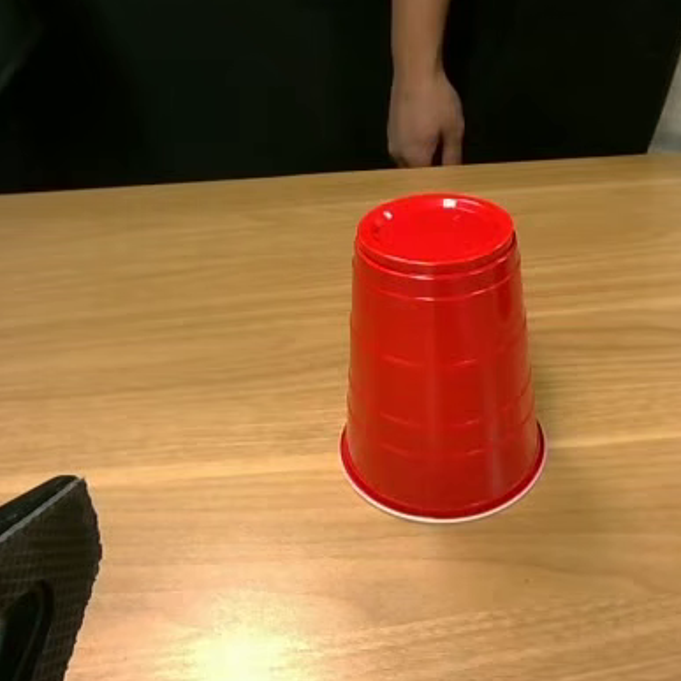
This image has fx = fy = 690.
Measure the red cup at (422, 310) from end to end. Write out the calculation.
Physical span ≈ 13.4 cm
Opposite edges: (407, 197), (452, 519)
Apparent span = √((452 - 407)² + (519 - 197)²) = 325 px
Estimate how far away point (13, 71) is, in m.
0.622
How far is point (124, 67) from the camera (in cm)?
63.2
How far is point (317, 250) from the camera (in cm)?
49.6
